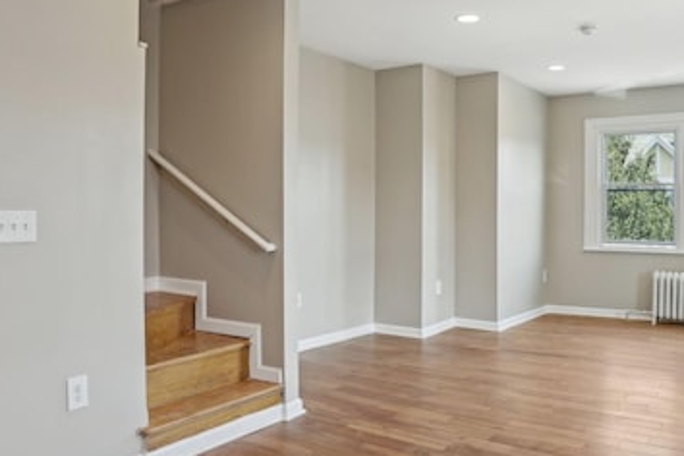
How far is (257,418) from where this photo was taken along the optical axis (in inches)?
137

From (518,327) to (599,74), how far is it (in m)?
2.58

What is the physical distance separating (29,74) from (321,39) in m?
2.81

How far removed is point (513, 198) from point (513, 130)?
68 cm

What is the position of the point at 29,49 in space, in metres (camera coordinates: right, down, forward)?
(-1.18, -0.68, 2.54)

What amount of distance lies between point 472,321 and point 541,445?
305 centimetres

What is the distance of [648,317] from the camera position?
6432 millimetres

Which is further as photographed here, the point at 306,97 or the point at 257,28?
the point at 306,97

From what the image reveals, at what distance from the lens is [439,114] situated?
5.95 meters

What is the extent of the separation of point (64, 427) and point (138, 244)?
2.61 feet

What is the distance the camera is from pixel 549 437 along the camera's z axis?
3.23 metres

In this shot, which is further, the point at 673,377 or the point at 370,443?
the point at 673,377

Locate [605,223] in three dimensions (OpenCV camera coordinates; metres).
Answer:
(2.90, -0.05, 6.79)

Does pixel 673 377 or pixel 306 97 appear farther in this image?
pixel 306 97

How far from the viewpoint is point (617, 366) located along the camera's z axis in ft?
15.2

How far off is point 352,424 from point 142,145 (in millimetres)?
1826

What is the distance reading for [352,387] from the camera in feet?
13.9

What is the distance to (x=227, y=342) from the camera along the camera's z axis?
3711mm

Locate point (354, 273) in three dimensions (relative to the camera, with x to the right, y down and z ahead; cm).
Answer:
(13, 41, 580)

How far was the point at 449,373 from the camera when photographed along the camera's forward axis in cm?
453

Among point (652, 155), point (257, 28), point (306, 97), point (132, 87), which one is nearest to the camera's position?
point (132, 87)

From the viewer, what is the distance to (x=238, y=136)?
12.5 ft

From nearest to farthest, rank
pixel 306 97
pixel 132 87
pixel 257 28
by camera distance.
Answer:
pixel 132 87
pixel 257 28
pixel 306 97
